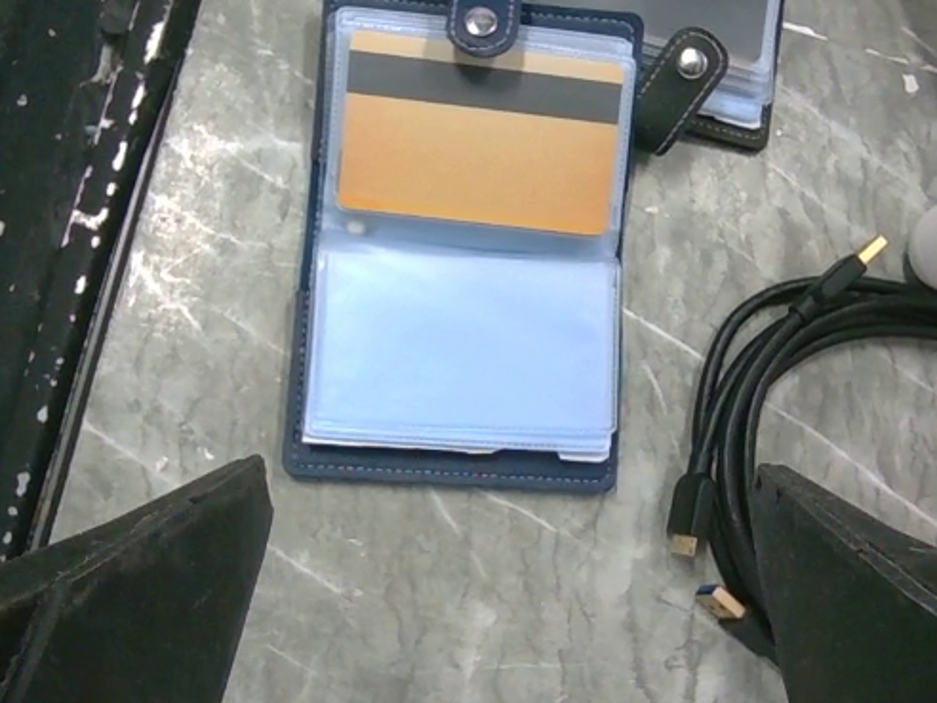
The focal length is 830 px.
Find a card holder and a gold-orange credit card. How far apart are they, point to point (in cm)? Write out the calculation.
Card holder: at (458, 309), depth ≈ 25.8 cm
Gold-orange credit card: at (478, 143), depth ≈ 25.9 cm
Difference across the image ≈ 5.3 cm
Depth difference = 25.9 - 25.8 = 0.1 cm
Total distance = √(difference across the image² + depth difference²) = √(5.3² + 0.1²) = 5.3 cm
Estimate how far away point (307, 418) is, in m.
0.247
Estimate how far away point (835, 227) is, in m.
0.300
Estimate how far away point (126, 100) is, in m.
0.262
